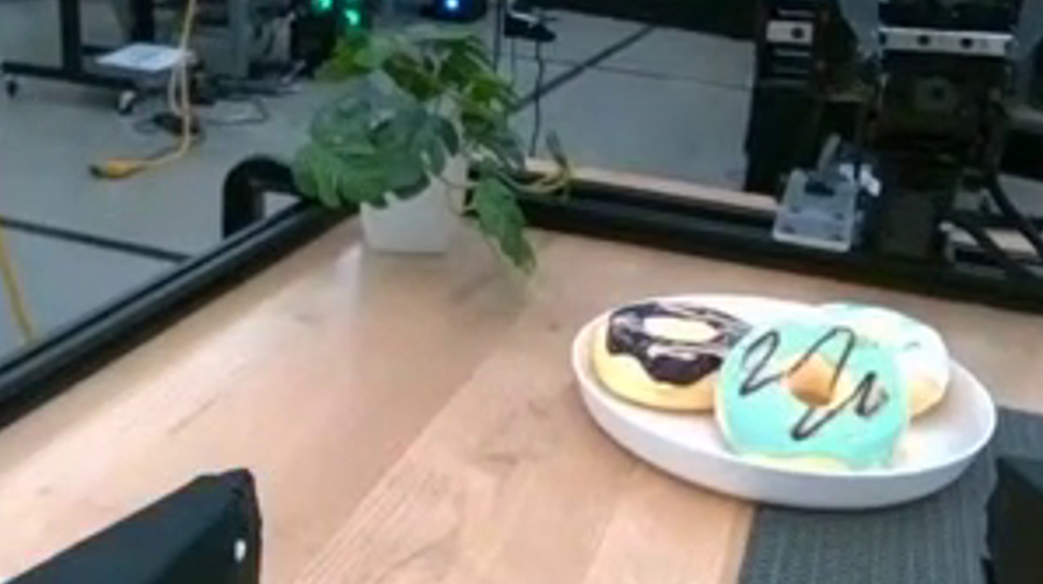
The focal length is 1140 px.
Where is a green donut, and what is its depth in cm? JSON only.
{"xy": [817, 400], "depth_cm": 48.3}
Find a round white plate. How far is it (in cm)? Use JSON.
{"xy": [677, 442], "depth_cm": 47.0}
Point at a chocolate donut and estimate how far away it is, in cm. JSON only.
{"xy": [666, 337], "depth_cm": 54.3}
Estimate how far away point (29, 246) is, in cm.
286.9
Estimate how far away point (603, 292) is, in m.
0.69
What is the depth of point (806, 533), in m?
0.46
